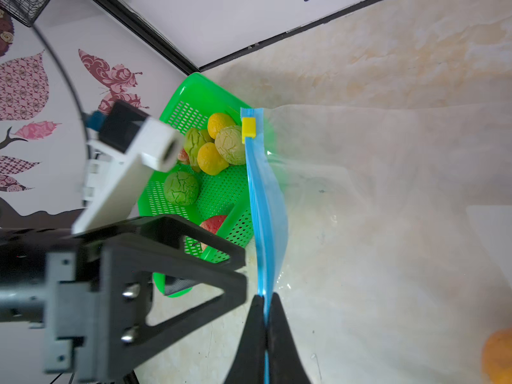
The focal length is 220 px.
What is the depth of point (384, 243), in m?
0.23
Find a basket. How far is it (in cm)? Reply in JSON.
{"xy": [198, 99], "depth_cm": 46.6}
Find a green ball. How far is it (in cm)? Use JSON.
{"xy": [181, 188], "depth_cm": 42.7}
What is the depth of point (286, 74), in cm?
41.6
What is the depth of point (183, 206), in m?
0.45
